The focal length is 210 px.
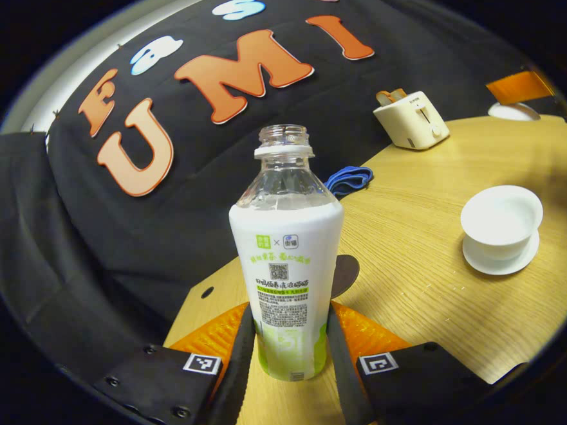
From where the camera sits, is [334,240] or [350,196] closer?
[334,240]

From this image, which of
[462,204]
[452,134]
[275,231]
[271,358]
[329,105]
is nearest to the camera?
[275,231]

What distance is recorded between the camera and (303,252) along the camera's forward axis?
85 millimetres

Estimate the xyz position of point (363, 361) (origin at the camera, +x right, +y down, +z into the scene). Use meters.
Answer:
(0.033, 0.070, 0.059)

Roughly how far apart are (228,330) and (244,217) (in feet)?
0.24

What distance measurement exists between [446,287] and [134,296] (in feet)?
2.94

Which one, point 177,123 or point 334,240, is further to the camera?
point 177,123

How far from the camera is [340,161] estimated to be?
613 millimetres

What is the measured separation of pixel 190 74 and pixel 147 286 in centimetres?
80.7

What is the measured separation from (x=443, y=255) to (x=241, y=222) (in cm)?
20.8

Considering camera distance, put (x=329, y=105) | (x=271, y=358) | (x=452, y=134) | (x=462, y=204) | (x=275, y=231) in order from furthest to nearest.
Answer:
(x=329, y=105), (x=452, y=134), (x=462, y=204), (x=271, y=358), (x=275, y=231)

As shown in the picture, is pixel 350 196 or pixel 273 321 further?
pixel 350 196

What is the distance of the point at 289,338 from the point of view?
99 millimetres

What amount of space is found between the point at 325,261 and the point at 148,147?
619 mm

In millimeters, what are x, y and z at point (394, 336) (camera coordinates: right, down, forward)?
(59, 75, 79)

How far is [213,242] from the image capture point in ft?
2.02

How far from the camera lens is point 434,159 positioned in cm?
34.7

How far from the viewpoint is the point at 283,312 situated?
94 mm

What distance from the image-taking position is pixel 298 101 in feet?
1.72

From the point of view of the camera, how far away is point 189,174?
0.53 metres

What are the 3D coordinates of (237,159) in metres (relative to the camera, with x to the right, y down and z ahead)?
(-0.129, -0.167, 0.547)

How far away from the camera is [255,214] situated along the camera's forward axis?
85 millimetres

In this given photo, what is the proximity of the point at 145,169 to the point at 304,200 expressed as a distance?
59.9cm
